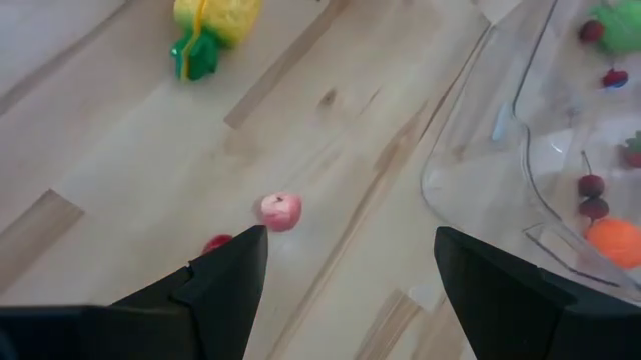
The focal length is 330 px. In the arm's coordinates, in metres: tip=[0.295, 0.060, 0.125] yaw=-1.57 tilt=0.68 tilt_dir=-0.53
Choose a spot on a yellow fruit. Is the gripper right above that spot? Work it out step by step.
Yellow fruit: at (216, 20)
Where the gripper would land: (270, 247)
Error right in the picture ≈ -0.048 m
Error up in the picture ≈ 0.132 m
Picture right, in the arm's axes = (cos(yaw), sin(yaw)) = (cos(-1.57), sin(-1.57)) = (0.001, -1.000)
Picture up, in the arm's axes = (-sin(yaw), cos(yaw)) = (1.000, 0.001)
Move = error right × picture right + error up × picture up = -0.048 × (0.001, -1.000) + 0.132 × (1.000, 0.001) = (0.132, 0.048) m
Target = tip + move = (0.295, 0.060) + (0.132, 0.048) = (0.427, 0.108) m
Length of the move = √(0.132² + 0.048²) = 0.140 m
Lined up (within 0.02 m)? 0.140 ≥ 0.02, so no
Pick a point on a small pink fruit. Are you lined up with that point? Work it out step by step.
Small pink fruit: at (282, 209)
Where the gripper would land: (270, 247)
Error right in the picture ≈ 0.003 m
Error up in the picture ≈ 0.024 m
Picture right, in the arm's axes = (cos(yaw), sin(yaw)) = (cos(-1.57), sin(-1.57)) = (0.001, -1.000)
Picture up, in the arm's axes = (-sin(yaw), cos(yaw)) = (1.000, 0.001)
Move = error right × picture right + error up × picture up = 0.003 × (0.001, -1.000) + 0.024 × (1.000, 0.001) = (0.024, -0.003) m
Target = tip + move = (0.295, 0.060) + (0.024, -0.003) = (0.319, 0.057) m
Length of the move = √(0.024² + (-0.003)²) = 0.024 m
Lined up (within 0.02 m)? 0.024 ≥ 0.02, so no
